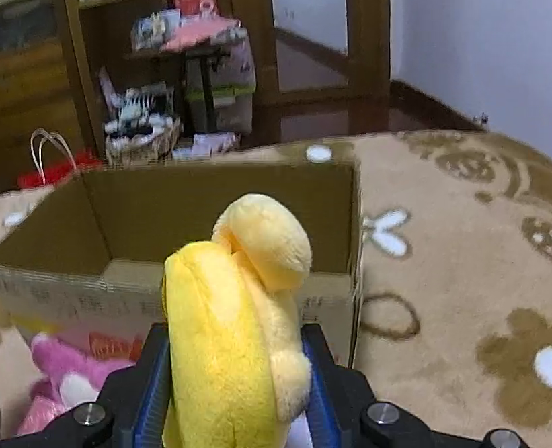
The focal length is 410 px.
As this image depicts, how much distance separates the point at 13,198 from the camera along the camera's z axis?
21.86 inches

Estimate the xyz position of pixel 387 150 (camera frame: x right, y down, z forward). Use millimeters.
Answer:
(160, -105, 571)

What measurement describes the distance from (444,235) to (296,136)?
5.086 ft

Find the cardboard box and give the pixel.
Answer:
(345,214)

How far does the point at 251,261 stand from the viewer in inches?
4.20

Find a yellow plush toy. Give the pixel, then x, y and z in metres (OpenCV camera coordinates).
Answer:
(231, 355), at (-0.010, 0.030, 0.091)

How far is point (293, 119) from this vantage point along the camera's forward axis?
206.5 centimetres

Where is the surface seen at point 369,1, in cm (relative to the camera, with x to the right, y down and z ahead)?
(52.1, -117.9, 195.3)

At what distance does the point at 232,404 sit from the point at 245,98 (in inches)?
67.04

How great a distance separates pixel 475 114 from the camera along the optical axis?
5.431ft

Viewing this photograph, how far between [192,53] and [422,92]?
128.6cm

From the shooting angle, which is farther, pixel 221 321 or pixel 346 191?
pixel 346 191

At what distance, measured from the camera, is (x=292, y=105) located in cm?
223.8

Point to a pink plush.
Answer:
(70, 362)

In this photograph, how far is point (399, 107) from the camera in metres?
2.192

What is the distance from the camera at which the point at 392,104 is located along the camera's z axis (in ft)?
7.294

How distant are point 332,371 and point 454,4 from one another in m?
1.960

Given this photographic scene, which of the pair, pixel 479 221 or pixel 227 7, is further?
pixel 227 7

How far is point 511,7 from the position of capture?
1.233 metres

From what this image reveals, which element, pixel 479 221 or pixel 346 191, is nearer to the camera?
pixel 346 191
